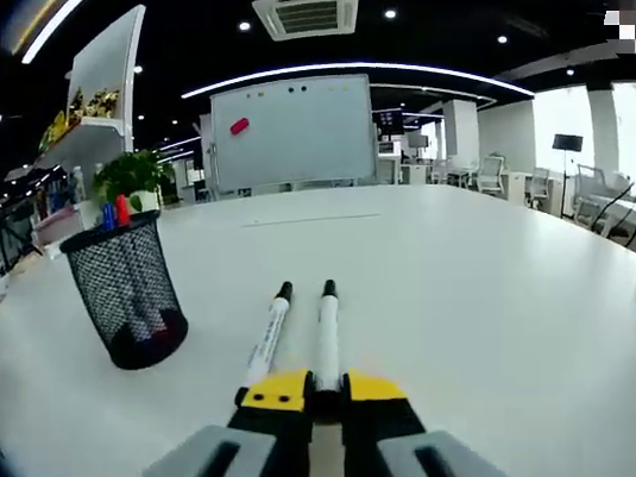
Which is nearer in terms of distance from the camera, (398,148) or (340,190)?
(340,190)

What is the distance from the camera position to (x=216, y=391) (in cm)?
11.5

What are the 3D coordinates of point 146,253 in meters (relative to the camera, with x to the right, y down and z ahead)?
(-0.112, 0.008, 0.136)

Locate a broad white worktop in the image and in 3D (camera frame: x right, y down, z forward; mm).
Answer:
[509, 311], at (150, 55, 148)

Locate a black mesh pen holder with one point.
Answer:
(126, 287)

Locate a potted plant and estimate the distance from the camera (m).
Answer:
[132,176], 0.695 m

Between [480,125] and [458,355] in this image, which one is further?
[480,125]

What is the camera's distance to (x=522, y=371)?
0.092 m

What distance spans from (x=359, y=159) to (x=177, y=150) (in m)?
5.513

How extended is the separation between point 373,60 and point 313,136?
313.2 centimetres

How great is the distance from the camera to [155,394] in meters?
0.107

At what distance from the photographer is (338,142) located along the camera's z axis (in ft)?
4.088

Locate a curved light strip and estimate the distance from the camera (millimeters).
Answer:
(354, 66), 3274 millimeters

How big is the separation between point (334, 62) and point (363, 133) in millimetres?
2968

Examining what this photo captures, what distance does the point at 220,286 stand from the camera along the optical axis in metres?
0.250

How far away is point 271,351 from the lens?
13.8 cm

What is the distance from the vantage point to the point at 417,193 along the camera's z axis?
757 millimetres

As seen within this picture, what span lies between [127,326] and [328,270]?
0.650 ft

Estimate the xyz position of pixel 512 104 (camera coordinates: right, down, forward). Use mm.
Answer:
(4278, -3123, 3715)

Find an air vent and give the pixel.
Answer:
[308,13]

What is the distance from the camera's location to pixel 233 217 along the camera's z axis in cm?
63.4
